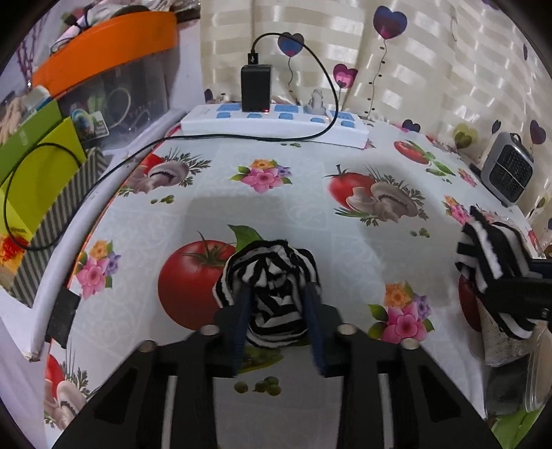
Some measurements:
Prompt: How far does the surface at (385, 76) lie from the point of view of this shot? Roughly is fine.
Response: 256 mm.

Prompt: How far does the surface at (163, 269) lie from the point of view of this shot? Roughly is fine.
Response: 137 mm.

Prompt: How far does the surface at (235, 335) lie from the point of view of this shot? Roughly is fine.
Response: 74 mm.

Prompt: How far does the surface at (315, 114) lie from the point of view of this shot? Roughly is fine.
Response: 260 mm.

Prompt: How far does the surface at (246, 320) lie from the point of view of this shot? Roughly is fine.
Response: 88 mm.

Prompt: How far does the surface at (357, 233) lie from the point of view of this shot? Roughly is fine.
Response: 166 mm.

